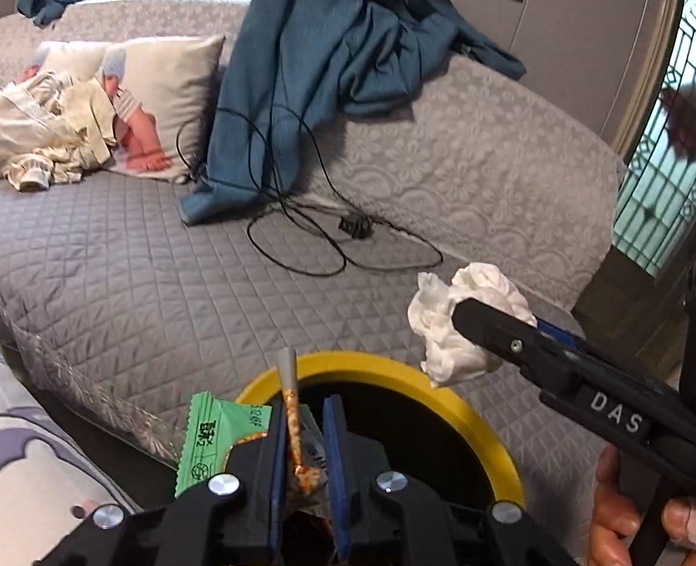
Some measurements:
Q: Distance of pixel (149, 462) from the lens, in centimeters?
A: 52.3 cm.
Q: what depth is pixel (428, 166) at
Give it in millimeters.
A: Approximately 829 mm.
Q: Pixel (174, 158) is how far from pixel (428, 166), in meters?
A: I'd say 0.580 m.
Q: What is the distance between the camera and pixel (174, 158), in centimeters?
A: 76.1 cm.
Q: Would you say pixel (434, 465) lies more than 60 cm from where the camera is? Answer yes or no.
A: No.
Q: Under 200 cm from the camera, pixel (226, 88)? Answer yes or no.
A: Yes.
